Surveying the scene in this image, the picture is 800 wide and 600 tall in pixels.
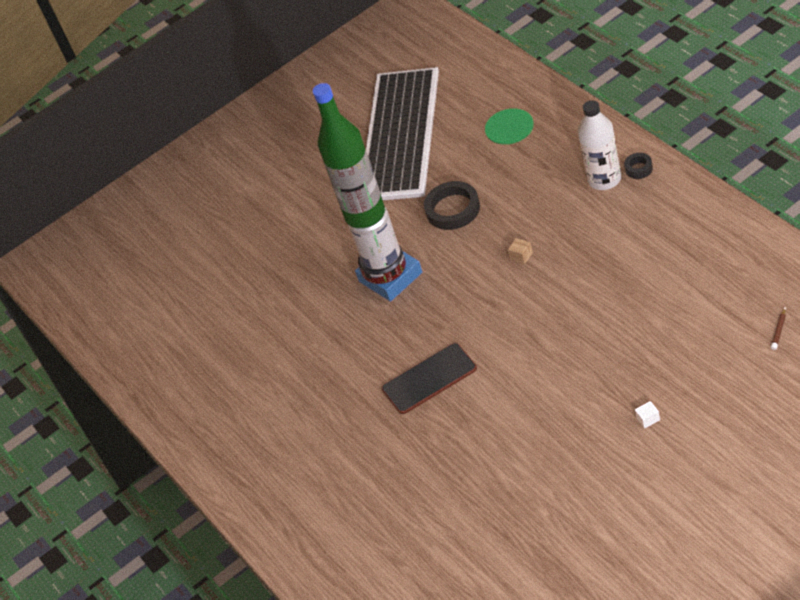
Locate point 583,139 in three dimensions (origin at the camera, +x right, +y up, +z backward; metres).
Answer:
(0.335, 0.293, -3.011)

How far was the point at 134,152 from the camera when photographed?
3418 millimetres

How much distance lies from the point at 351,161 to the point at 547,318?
45.4cm

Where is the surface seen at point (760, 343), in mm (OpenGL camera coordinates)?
(610, -74, -2785)

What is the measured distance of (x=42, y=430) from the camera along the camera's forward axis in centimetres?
411.7

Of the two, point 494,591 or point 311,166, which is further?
point 311,166

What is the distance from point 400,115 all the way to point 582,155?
44.6cm

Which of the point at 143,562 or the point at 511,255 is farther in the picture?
the point at 143,562

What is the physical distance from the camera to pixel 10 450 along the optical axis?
161.32 inches

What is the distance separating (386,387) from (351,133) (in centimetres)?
45.3

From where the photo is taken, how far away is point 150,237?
328.9cm

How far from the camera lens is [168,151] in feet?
11.306

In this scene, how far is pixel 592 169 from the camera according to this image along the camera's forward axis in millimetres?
3062

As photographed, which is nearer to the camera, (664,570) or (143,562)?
(664,570)

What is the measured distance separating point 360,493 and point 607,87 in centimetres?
201.6

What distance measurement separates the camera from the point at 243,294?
10.269ft

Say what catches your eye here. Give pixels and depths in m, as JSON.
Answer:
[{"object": "cube", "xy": [520, 251], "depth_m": 3.001}, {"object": "bottle", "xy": [347, 164], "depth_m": 2.801}]

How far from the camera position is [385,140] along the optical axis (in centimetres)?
329.3
